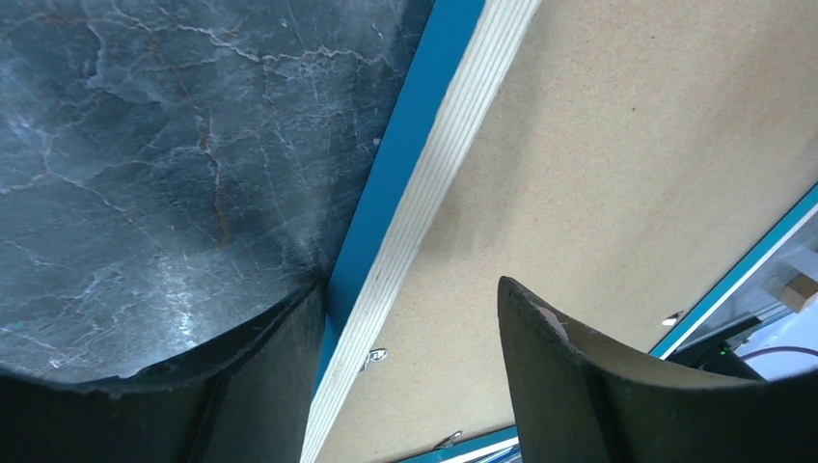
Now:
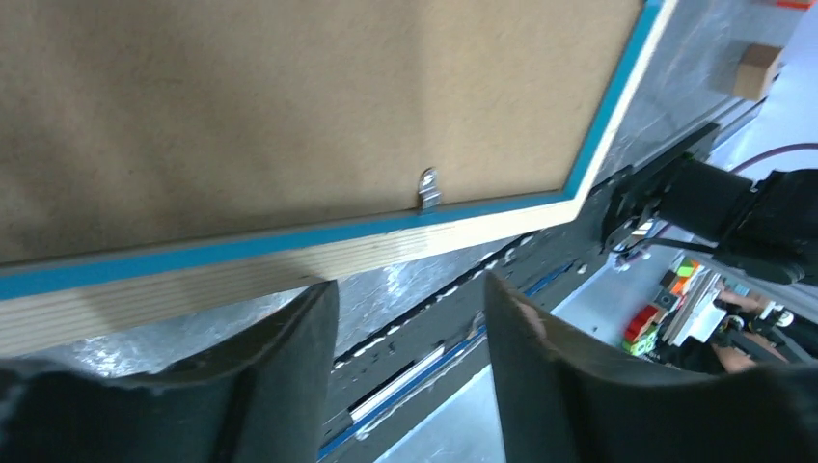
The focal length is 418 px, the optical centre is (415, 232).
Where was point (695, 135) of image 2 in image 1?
[742, 325]
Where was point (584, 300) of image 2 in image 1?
hidden
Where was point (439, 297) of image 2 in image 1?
hidden
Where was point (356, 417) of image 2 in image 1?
out of view
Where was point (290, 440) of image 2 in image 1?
on the gripper
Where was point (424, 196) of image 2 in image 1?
hidden
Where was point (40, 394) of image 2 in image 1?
on the gripper
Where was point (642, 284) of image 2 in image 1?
hidden
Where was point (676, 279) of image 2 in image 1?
hidden
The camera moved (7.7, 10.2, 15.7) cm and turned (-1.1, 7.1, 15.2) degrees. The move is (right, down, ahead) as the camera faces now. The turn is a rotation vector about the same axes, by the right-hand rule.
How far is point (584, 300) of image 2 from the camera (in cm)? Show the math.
Match in image 1: hidden, so can't triangulate
Estimated depth: about 42.7 cm
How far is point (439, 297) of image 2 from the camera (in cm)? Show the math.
Match in image 1: hidden, so can't triangulate
Estimated depth: about 22.9 cm
